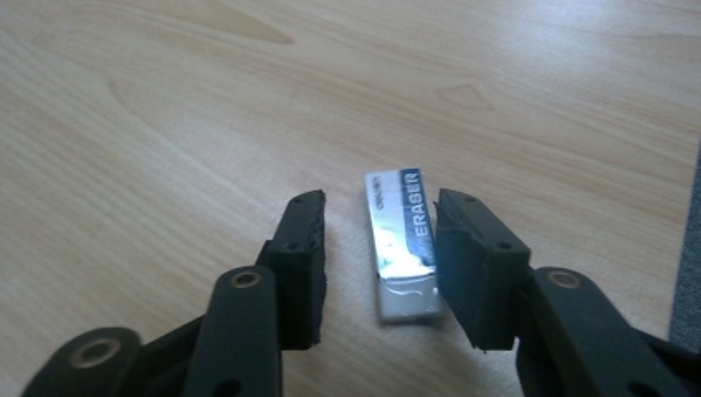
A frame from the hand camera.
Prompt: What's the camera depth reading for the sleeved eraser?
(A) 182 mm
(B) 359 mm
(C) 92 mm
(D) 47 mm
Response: C

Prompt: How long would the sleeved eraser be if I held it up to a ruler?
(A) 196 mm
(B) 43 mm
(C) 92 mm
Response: B

